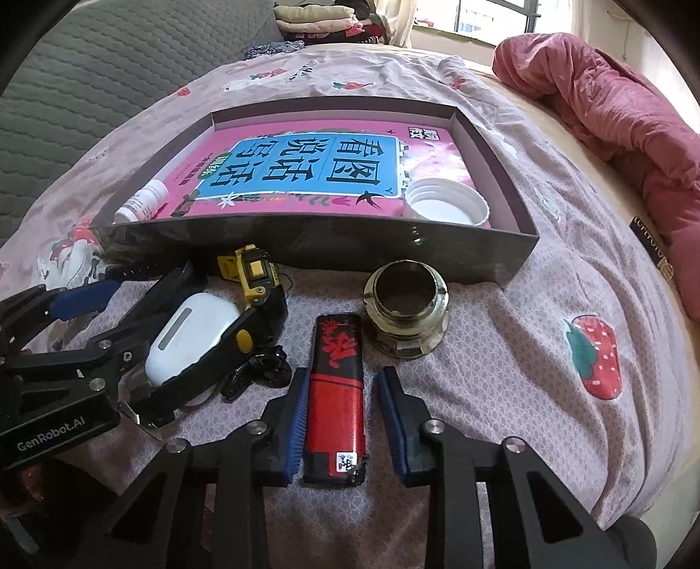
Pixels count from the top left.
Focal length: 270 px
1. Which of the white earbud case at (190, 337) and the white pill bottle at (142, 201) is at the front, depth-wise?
The white earbud case
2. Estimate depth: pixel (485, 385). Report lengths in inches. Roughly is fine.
Around 4 in
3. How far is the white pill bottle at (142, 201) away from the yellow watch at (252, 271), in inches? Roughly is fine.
Around 5 in
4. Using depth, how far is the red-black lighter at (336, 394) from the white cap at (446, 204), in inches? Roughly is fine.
Around 5 in
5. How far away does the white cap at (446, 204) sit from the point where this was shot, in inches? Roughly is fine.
Around 6 in
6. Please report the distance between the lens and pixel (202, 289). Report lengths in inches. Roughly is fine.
Around 6 in
